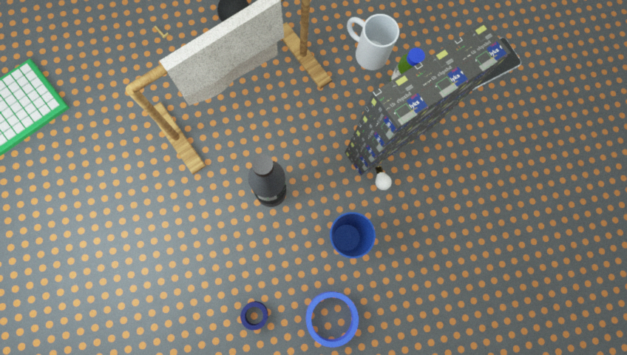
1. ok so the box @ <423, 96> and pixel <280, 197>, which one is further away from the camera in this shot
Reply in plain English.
Pixel <280, 197> is deeper.
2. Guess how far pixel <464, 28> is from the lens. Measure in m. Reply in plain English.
Depth: 0.894m.
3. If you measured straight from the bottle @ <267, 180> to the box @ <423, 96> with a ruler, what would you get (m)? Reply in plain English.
It comes to 0.253m.
